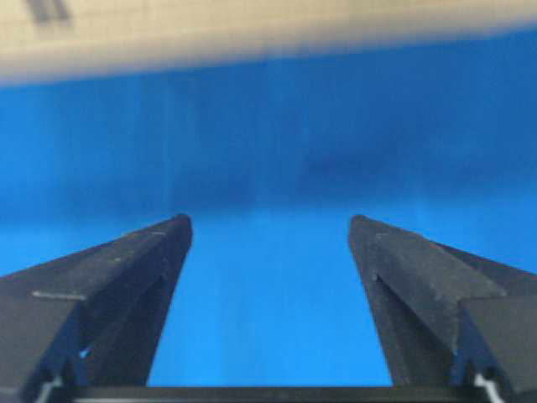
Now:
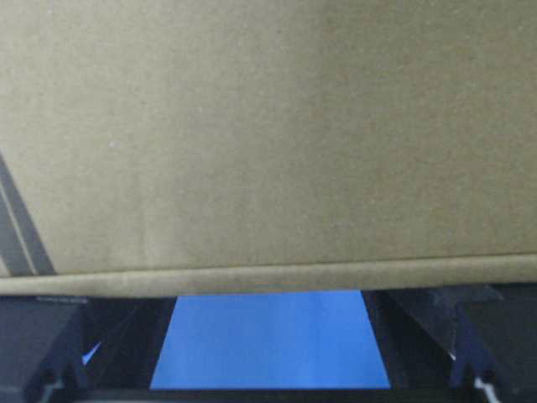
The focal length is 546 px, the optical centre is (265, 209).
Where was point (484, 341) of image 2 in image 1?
on the gripper
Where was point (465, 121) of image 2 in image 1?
out of view
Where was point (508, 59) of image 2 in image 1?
out of view
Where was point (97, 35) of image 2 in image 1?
out of view
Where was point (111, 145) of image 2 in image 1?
out of view
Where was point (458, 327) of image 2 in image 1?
on the gripper
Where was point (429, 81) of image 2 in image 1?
out of view
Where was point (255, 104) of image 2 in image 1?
out of view
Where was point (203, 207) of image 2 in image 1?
out of view
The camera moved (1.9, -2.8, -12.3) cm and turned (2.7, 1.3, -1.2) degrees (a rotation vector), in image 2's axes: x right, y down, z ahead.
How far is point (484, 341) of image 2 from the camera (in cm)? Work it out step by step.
Same point in image 1: it moves with the camera, so can't triangulate
Depth by eye ≈ 8.2 cm
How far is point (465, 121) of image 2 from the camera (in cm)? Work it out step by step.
Same point in image 1: out of view, so can't triangulate
Depth by eye ≈ 8.5 cm
